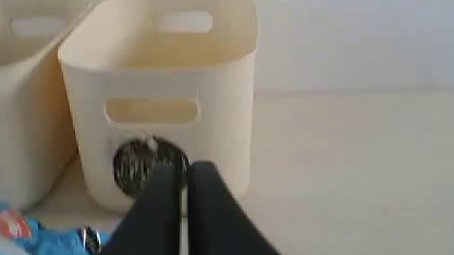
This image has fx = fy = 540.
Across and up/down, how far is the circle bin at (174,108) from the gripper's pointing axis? Left 0.007 m / down 0.149 m.
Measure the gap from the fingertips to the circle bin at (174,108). ~0.381 m.
